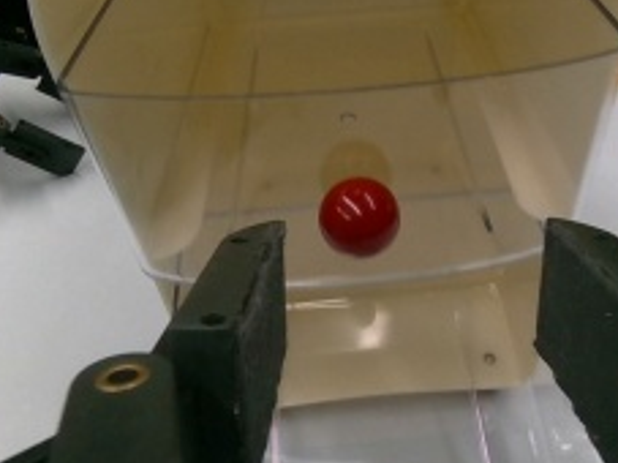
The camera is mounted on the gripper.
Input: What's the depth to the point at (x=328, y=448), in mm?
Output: ~235 mm
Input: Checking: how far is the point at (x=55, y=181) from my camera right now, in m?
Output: ~0.386 m
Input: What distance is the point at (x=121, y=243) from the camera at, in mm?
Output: ~338 mm
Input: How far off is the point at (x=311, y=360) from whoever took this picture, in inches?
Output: ~9.7 in
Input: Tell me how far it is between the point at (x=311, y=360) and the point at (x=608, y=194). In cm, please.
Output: ~19.6 cm
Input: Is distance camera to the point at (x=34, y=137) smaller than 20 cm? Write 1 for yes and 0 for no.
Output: 0
